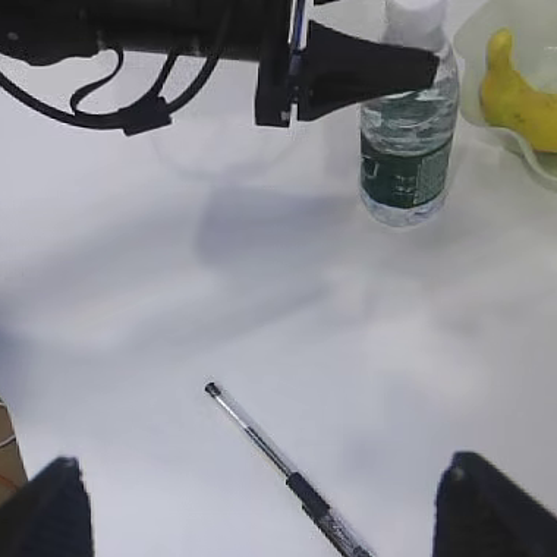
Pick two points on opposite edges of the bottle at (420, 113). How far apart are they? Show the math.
True size ≈ 5.8 cm
Edge pixels: (361, 109), (456, 117)
Size in the image = √((456 - 361)² + (117 - 109)²) = 95 px
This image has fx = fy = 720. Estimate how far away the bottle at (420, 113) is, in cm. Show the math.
Depth = focal length · true size / size in the image = 720 · 5.8 / 95 = 44.0 cm
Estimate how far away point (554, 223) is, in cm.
51.5
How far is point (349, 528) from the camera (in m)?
0.427
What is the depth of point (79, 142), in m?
0.612
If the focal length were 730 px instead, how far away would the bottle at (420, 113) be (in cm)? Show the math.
Depth = focal length · true size / size in the image = 730 · 5.8 / 95 = 44.6 cm
